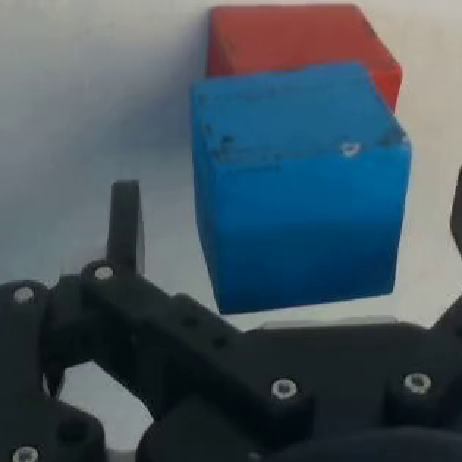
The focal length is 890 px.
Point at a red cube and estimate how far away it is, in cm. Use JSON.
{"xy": [302, 46], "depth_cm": 27.2}
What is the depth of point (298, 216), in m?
0.208
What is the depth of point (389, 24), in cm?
30.5
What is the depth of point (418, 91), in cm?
32.3
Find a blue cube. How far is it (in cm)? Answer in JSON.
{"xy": [302, 179], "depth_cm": 20.2}
